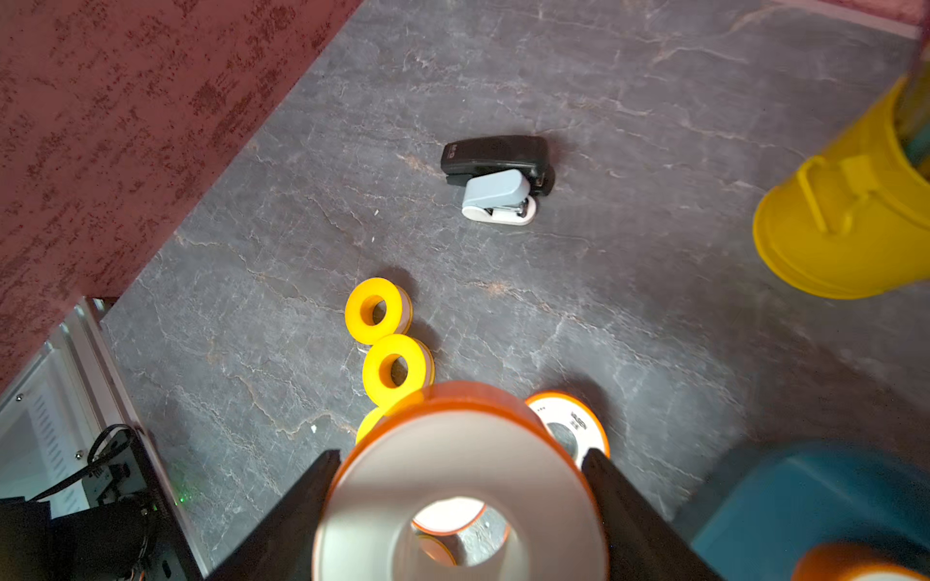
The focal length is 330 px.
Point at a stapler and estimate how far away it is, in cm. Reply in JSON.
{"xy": [499, 200], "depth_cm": 27.5}
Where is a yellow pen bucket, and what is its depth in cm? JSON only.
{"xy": [841, 224], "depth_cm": 17.8}
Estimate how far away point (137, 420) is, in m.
0.370
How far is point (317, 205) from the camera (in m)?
0.378
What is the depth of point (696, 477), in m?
0.225
